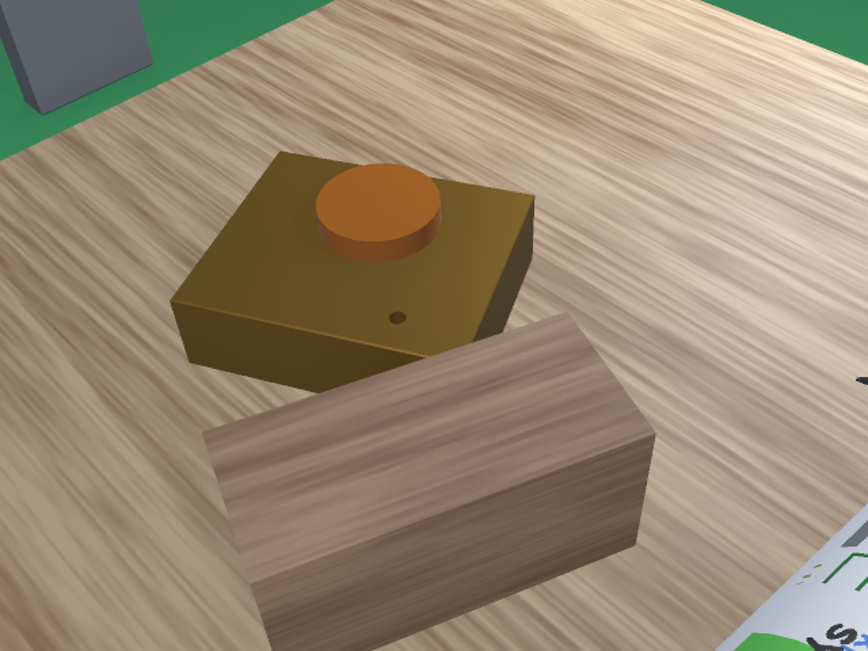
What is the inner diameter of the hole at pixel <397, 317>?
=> 0.005 m
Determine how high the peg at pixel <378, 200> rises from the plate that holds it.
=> 0.008 m
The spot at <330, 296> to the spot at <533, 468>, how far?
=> 0.094 m
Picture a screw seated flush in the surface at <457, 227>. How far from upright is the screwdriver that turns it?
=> 0°
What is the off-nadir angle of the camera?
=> 45°
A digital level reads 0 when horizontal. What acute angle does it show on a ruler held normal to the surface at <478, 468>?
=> 90°
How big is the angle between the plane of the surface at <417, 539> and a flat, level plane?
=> 90°
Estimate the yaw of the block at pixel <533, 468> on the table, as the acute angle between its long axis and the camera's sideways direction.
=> 22°
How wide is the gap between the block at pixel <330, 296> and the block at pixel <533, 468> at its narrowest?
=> 0.011 m
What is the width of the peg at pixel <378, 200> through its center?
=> 0.037 m
